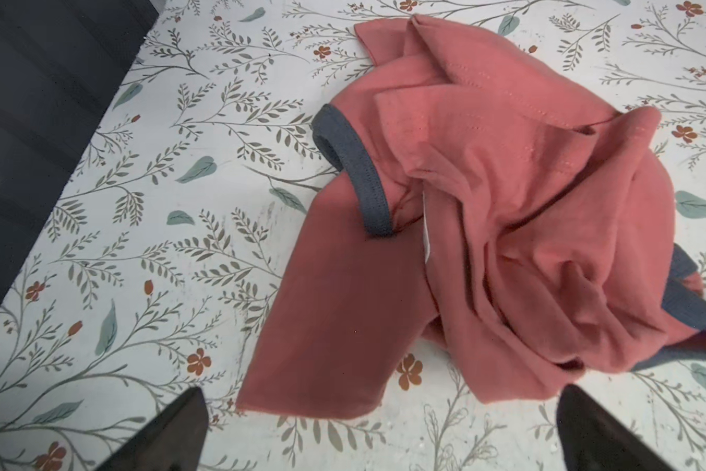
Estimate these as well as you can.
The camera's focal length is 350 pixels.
Q: whats the distance gripper tips -> the salmon-coral soft garment located at 406,256
a) 0.06 meters
b) 0.16 meters
c) 0.10 meters
A: c
